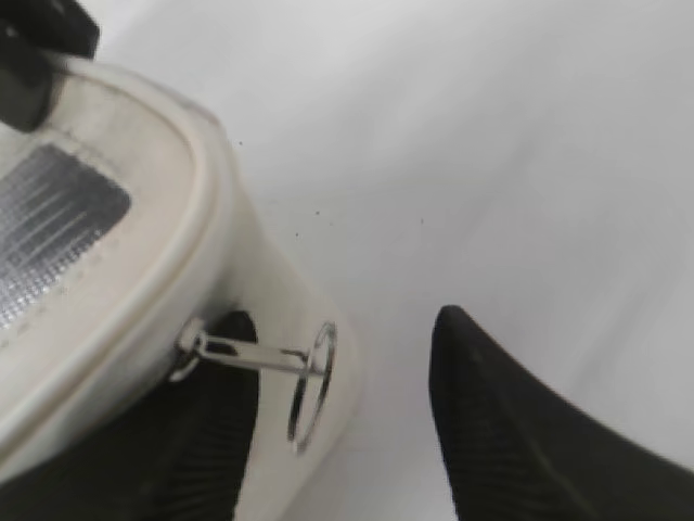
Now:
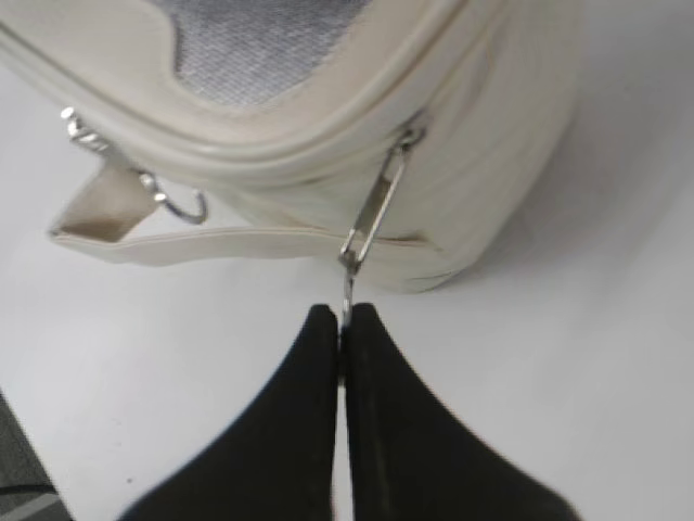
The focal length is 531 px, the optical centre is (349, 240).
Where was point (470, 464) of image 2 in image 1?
on the gripper
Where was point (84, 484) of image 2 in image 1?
out of view
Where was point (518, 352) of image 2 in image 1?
out of view
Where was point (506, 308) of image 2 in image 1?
out of view
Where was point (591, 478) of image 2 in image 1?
out of view
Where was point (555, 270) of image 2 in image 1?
out of view
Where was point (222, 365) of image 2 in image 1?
out of view
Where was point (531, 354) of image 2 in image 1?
out of view
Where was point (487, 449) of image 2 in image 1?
on the gripper
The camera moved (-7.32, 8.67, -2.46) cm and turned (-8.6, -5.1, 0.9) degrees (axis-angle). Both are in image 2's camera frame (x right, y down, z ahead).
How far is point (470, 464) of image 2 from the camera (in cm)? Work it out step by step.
Same point in image 1: it moves with the camera, so can't triangulate
Depth ≈ 6.5 cm
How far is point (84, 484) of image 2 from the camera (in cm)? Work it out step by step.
Same point in image 1: out of view, so can't triangulate
Depth ≈ 28.4 cm
